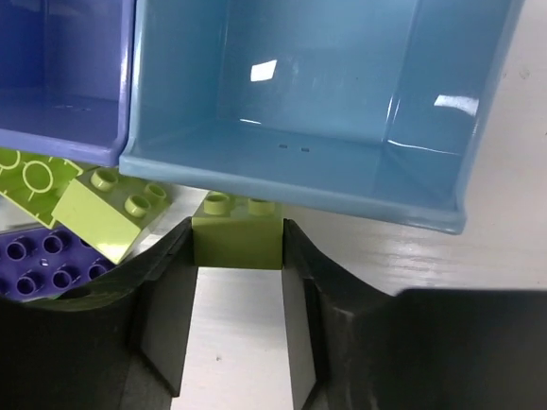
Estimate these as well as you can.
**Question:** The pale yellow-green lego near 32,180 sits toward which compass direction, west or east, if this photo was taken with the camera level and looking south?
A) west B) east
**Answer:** B

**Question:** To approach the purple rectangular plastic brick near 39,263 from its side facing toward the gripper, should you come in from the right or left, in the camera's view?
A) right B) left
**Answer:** A

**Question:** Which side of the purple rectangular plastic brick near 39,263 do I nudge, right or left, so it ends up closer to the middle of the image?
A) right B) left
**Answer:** B

